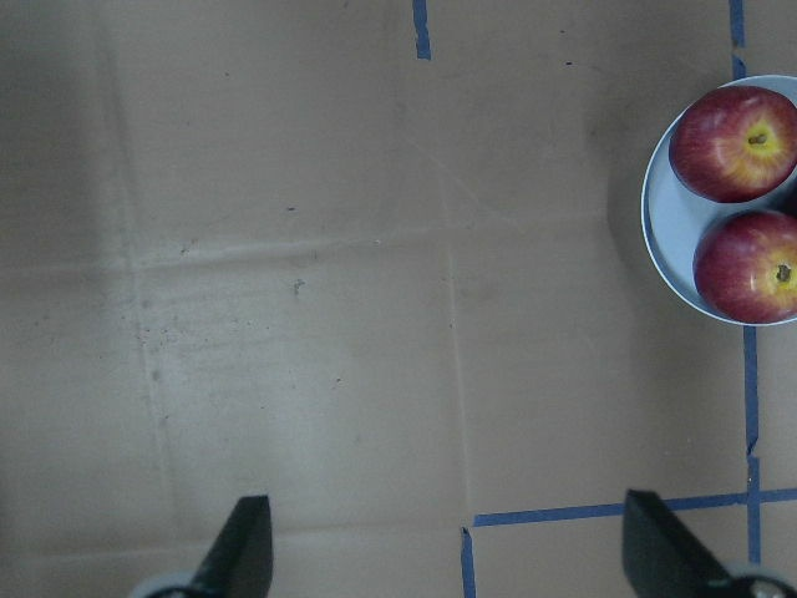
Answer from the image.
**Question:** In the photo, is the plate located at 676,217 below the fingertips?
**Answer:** No

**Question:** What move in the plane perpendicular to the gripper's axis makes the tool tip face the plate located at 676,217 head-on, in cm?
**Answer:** Right: 19.6 cm and up: 9.2 cm

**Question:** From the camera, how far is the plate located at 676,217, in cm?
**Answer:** 44.0 cm

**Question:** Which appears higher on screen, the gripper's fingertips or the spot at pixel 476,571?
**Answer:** The gripper's fingertips

